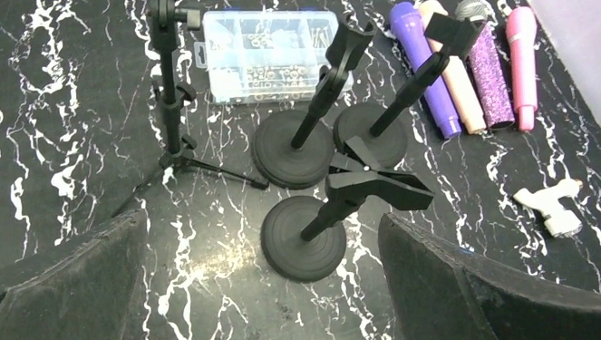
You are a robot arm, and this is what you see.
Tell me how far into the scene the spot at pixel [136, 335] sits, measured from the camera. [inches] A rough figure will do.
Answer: Approx. 16 inches
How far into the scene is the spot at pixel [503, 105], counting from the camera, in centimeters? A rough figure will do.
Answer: Approx. 63 centimeters
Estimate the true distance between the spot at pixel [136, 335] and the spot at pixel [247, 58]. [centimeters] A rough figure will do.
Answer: Approx. 38 centimeters
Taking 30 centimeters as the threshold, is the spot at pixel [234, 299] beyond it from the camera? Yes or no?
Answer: Yes
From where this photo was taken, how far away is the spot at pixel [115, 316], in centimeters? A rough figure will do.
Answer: Approx. 12 centimeters
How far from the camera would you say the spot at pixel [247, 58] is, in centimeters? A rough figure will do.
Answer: Approx. 54 centimeters
